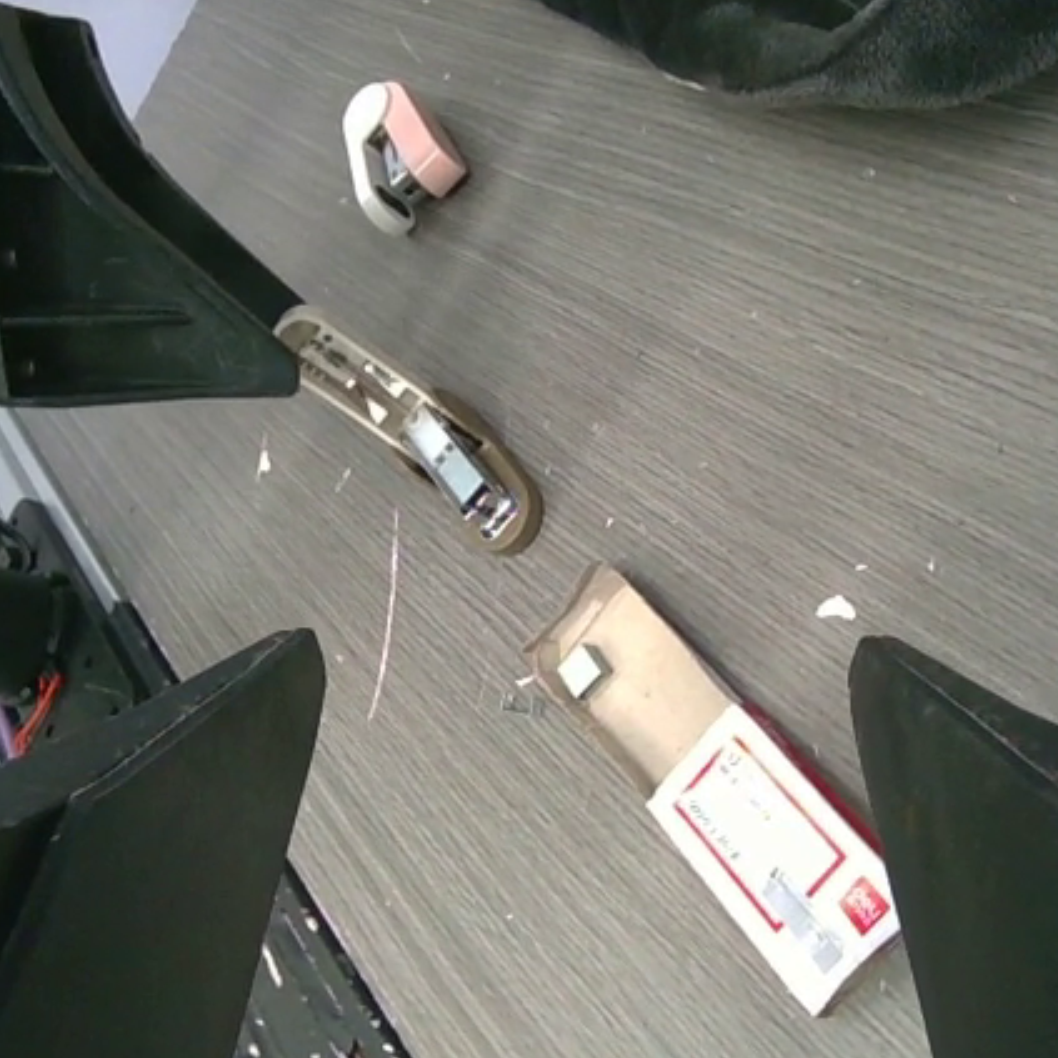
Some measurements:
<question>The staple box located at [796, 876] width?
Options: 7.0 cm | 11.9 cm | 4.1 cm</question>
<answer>4.1 cm</answer>
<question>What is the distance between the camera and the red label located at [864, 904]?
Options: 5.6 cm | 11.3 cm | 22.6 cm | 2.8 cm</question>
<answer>22.6 cm</answer>
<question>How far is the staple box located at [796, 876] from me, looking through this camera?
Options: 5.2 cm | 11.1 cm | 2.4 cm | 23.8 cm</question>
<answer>23.8 cm</answer>
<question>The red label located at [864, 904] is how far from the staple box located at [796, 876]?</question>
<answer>1.8 cm.</answer>
